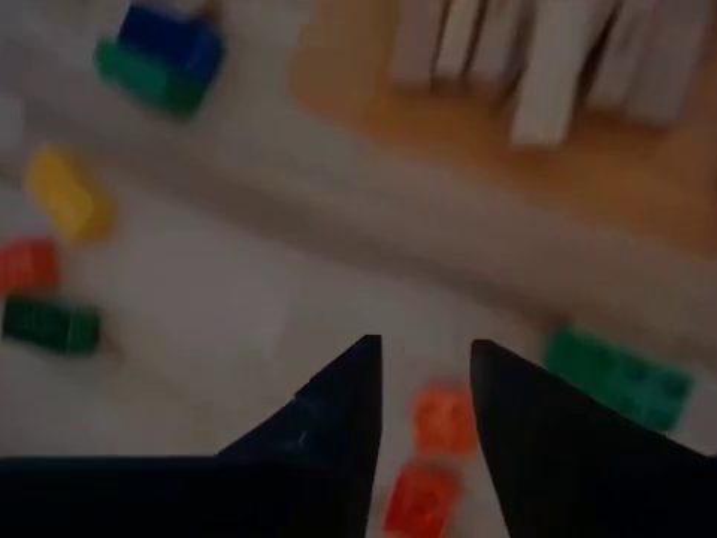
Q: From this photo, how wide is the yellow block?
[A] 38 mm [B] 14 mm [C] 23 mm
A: [A]
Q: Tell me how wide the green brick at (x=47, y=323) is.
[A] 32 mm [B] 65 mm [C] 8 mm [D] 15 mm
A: [A]
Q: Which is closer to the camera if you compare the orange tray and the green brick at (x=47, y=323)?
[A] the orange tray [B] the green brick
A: [A]
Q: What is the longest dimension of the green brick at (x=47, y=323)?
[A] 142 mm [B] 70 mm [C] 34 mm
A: [B]
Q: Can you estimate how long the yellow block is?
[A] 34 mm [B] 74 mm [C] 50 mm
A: [B]
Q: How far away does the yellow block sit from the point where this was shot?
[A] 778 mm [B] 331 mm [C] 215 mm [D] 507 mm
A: [B]
